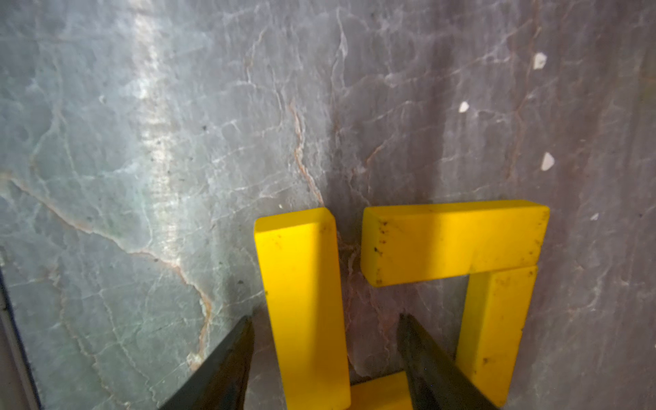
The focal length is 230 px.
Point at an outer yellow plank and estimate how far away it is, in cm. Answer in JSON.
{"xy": [297, 236], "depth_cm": 8.3}
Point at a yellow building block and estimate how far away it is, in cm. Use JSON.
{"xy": [497, 301], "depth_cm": 11.9}
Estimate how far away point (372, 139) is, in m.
0.097
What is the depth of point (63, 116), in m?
0.071
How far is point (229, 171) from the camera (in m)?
0.086
